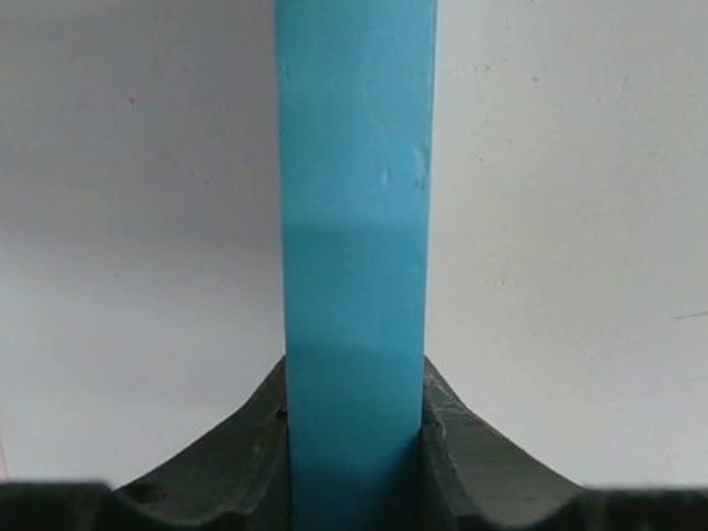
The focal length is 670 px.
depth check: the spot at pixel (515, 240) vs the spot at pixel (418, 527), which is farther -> The spot at pixel (515, 240)
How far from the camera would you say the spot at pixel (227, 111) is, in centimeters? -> 45.4cm
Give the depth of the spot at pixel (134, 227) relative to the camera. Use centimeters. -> 52.6cm
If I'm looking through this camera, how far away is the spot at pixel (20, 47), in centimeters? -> 53.0cm
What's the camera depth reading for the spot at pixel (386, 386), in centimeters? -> 9.9cm
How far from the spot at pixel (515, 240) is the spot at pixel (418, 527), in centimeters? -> 30.1cm
